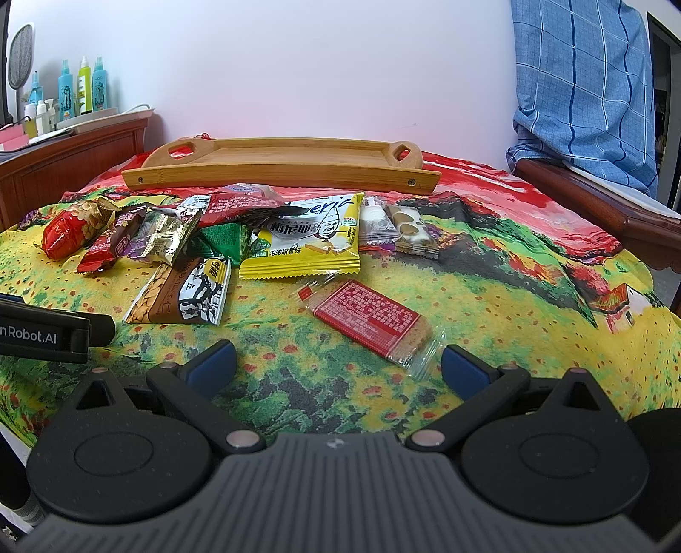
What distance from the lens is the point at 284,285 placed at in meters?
0.190

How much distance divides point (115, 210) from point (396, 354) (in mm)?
262

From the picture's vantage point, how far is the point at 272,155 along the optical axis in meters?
0.469

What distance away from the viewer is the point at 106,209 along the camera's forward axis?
0.743 ft

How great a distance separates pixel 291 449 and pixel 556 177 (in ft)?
2.142

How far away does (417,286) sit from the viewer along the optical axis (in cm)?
19.1

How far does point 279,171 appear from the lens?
32.1 centimetres

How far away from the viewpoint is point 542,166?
0.555 m

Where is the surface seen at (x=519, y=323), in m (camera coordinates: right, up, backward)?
(0.110, -0.032, -0.167)

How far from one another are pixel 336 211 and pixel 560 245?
9.14 inches

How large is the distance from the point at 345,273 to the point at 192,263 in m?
0.095

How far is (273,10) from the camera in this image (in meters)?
0.568

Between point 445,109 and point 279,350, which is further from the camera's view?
point 445,109

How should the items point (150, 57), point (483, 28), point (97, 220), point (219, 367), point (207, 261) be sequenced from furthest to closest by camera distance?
point (150, 57) → point (483, 28) → point (97, 220) → point (207, 261) → point (219, 367)

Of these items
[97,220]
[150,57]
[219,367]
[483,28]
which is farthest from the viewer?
[150,57]

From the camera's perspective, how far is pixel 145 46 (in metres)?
0.606

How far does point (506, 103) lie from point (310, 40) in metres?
0.501

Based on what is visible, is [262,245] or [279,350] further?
[262,245]

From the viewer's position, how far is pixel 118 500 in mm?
32

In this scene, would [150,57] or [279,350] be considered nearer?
[279,350]

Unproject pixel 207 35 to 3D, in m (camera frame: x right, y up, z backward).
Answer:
(-0.335, 0.607, -0.602)

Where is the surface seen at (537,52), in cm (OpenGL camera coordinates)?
(46.2, 50.2, -49.0)

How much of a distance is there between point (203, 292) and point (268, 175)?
0.199 meters
